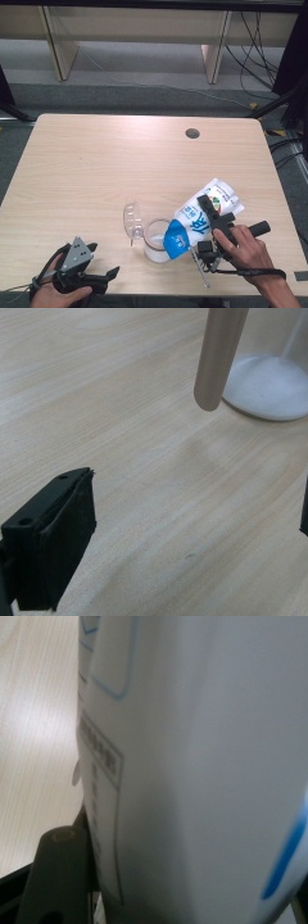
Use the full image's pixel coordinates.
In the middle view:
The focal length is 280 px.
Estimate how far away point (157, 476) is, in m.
0.15
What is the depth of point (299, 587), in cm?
12.5
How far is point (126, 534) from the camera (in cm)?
13.3
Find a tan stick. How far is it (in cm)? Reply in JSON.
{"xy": [216, 356], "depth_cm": 13.0}
